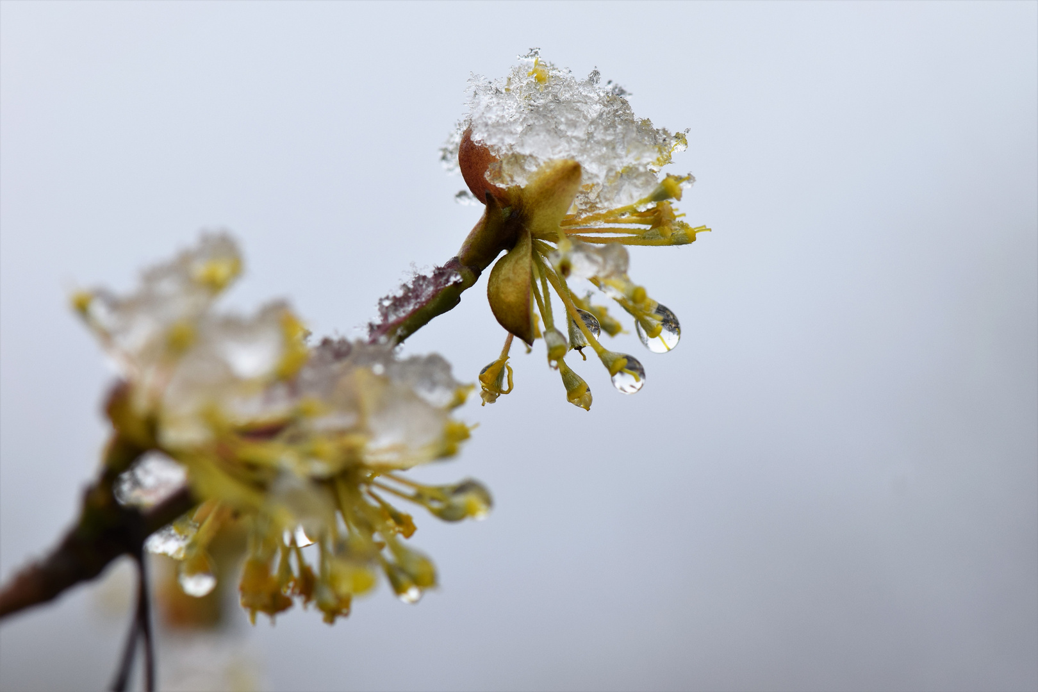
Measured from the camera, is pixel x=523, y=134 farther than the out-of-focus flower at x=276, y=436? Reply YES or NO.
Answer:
YES
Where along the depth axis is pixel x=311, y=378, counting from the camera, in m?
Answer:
0.071 m
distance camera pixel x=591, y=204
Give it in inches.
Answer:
3.9 in
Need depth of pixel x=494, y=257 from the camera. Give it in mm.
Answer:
97 mm
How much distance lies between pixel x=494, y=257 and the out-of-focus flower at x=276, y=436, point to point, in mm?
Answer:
32 mm
